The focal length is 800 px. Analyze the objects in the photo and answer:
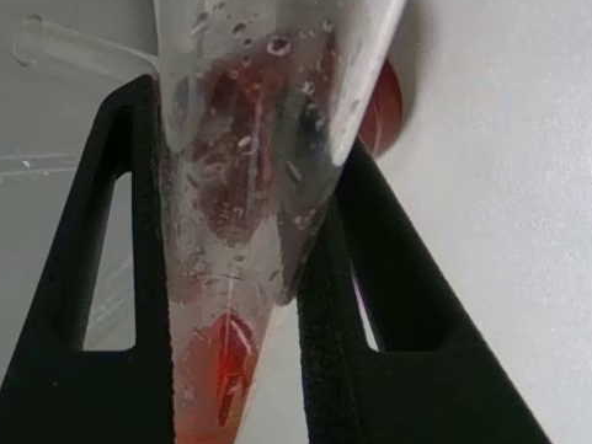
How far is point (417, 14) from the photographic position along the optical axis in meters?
0.354

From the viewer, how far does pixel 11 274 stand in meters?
0.443

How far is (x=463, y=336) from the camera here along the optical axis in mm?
87

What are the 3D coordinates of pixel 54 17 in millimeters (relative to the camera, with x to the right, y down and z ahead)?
(-133, -113, 419)

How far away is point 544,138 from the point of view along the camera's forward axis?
341 mm

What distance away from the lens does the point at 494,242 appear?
379 millimetres

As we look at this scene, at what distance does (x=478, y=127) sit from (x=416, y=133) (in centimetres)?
3.2

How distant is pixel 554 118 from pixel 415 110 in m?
0.064

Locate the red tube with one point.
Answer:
(275,68)

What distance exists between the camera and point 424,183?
0.391 metres

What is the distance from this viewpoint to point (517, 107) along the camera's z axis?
34.4cm

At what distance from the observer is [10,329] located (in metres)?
0.453

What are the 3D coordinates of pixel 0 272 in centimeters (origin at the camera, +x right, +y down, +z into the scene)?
(-16.8, 3.0, 43.6)

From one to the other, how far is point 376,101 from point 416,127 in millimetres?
30
